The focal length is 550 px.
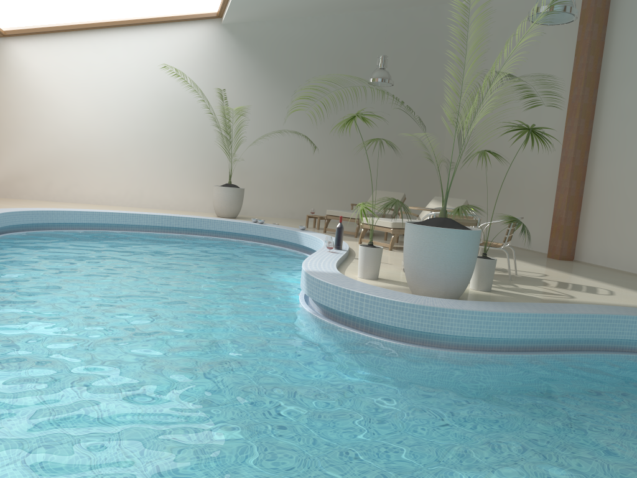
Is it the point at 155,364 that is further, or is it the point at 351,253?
the point at 351,253

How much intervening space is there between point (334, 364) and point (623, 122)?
23.5 feet

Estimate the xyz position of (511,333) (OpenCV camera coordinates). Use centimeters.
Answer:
(147, 72, 422)

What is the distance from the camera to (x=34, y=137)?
11.3m

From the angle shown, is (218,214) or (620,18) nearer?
(620,18)

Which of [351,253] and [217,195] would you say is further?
[217,195]

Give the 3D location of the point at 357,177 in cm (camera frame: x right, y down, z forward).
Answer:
(94, -149, 1331)

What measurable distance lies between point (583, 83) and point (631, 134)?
3.96ft

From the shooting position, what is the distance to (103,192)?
38.8 ft

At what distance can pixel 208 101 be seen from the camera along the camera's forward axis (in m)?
12.2

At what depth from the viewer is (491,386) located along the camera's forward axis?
3.51 metres

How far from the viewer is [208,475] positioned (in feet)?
7.12

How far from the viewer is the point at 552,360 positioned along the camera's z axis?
4.22m

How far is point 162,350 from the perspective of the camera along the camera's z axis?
360cm

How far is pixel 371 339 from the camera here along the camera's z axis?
4.32 meters

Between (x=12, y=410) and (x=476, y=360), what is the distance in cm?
297

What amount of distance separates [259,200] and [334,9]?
4548 millimetres

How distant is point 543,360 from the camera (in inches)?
165

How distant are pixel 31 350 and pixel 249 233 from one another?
6.57m

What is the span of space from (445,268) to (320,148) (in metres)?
8.78

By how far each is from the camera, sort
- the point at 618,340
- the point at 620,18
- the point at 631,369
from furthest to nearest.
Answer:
the point at 620,18 → the point at 618,340 → the point at 631,369

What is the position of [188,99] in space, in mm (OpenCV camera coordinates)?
(-2846, -3050, 12048)

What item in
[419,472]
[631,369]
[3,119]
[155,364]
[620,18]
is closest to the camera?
[419,472]
